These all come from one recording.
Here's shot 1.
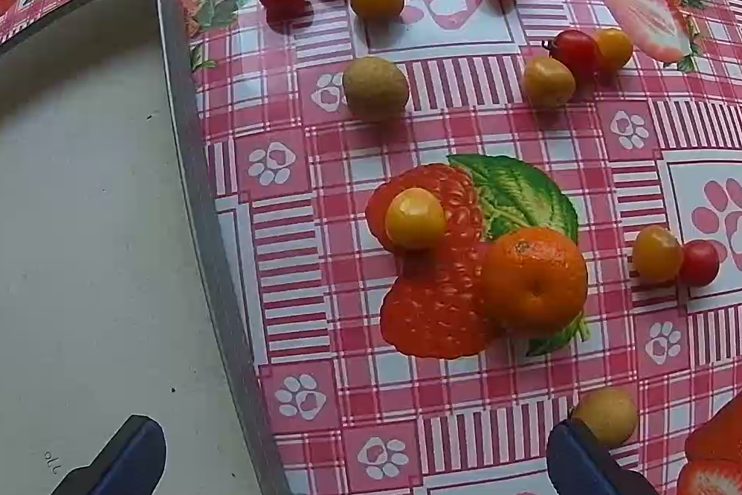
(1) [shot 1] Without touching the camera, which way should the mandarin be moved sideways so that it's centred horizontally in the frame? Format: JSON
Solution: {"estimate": "left"}
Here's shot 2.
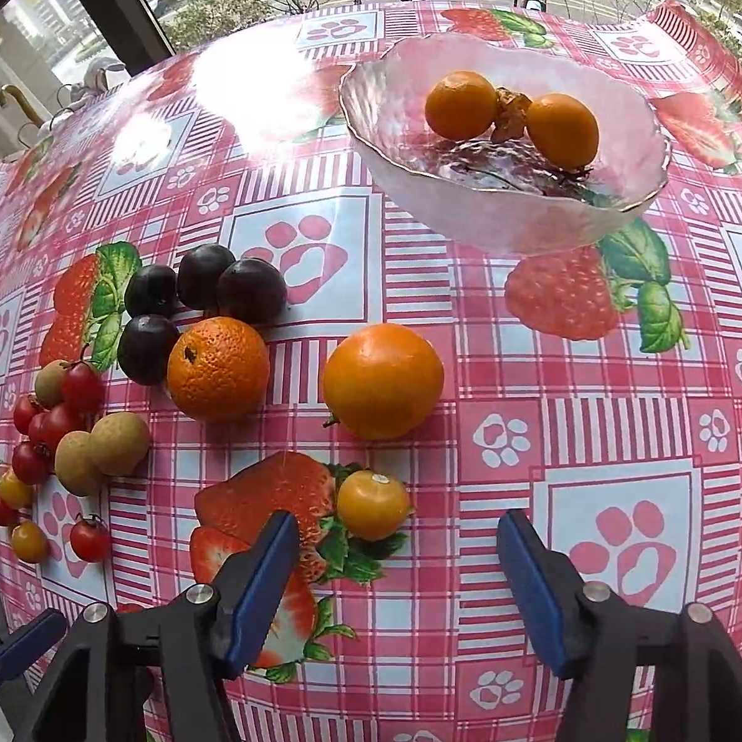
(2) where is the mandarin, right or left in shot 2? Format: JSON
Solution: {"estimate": "left"}
